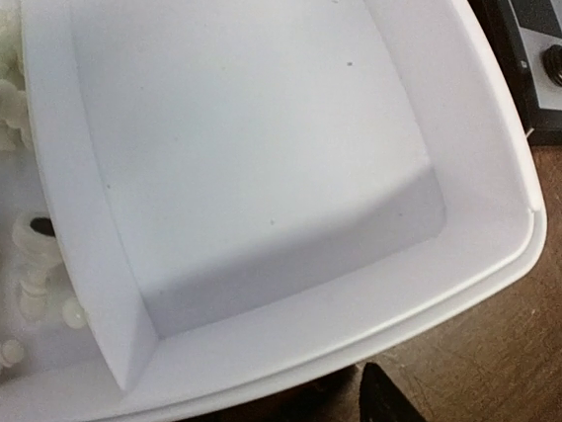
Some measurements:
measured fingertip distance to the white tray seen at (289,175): 62 mm
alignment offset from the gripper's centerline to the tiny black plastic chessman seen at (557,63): right by 99 mm and up by 99 mm
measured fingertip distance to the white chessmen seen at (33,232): 90 mm
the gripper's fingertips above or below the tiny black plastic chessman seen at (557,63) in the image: below
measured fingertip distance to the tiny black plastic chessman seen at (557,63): 146 mm
